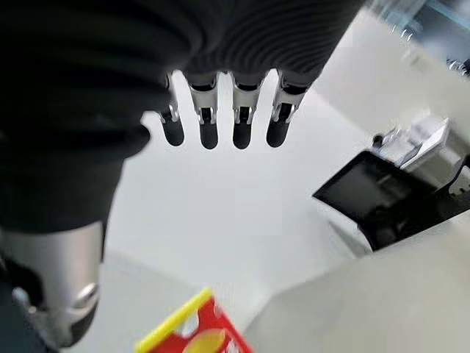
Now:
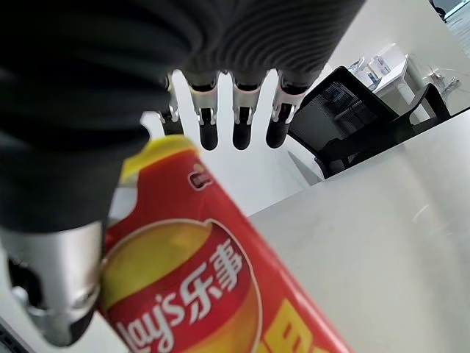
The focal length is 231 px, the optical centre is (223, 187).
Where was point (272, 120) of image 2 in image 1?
on the gripper
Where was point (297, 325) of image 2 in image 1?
out of view
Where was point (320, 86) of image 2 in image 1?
[348, 163]
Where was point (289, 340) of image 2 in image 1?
out of view
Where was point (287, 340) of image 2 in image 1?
out of view
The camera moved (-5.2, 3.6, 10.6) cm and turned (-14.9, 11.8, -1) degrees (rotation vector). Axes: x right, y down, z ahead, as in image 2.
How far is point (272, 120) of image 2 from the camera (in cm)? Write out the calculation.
Same point in image 1: it moves with the camera, so can't triangulate
Depth ~ 15.3 cm
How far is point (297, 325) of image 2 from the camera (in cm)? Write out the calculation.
Same point in image 1: out of view, so can't triangulate
Depth ~ 7.4 cm
